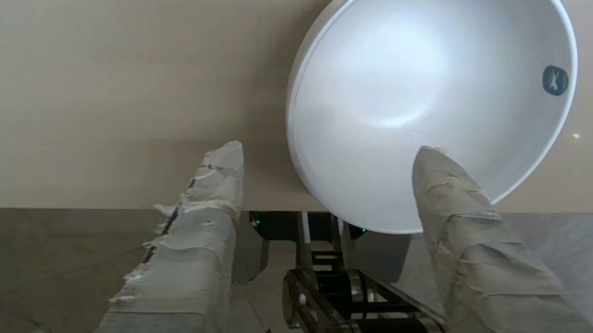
In this image, the depth of the dish seen at column 434, row 72 is roughly 217 millimeters.
Depth-wise, the spot at column 552, row 160 exceeds the counter seen at column 61, row 72 by 72 millimeters.
The depth of the spot at column 445, row 66 is 214 millimeters.
The range from the camera to the spot at column 345, row 28 is 204 millimeters.
In this image, the depth of the spot at column 54, row 264 is roughly 1335 millimeters.
Along the camera's viewing axis, the spot at column 505, row 124 is 199 millimeters out.
The spot at column 86, row 259 sits 1342 millimeters from the camera.
